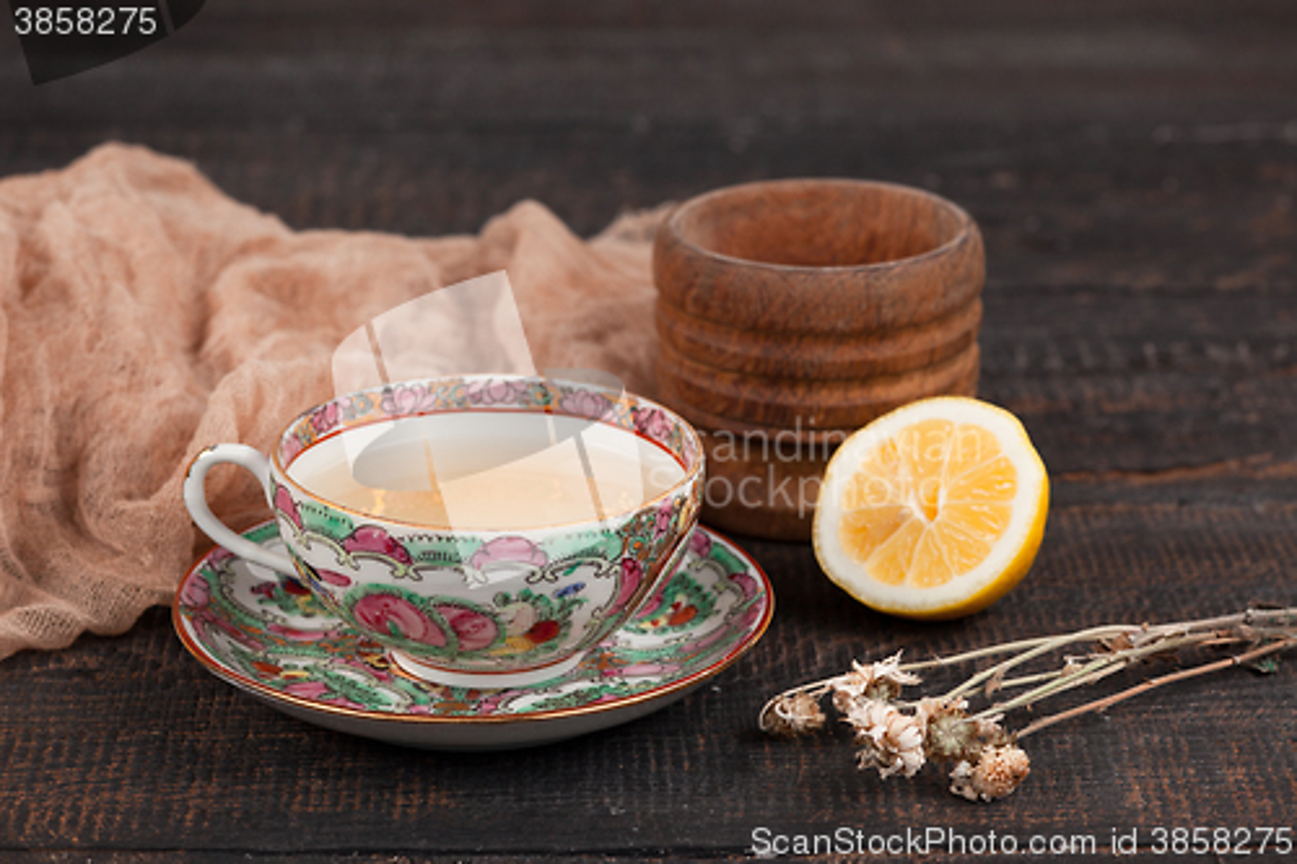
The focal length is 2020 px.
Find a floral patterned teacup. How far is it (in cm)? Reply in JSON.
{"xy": [470, 569], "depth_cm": 45.1}
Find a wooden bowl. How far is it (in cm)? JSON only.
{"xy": [810, 320], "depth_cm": 55.9}
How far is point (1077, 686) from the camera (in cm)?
50.6
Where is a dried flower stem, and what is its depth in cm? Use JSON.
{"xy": [1158, 683], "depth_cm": 49.9}
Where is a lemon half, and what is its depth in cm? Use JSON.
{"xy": [932, 509], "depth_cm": 53.3}
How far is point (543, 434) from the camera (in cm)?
51.9
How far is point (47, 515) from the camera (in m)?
0.557
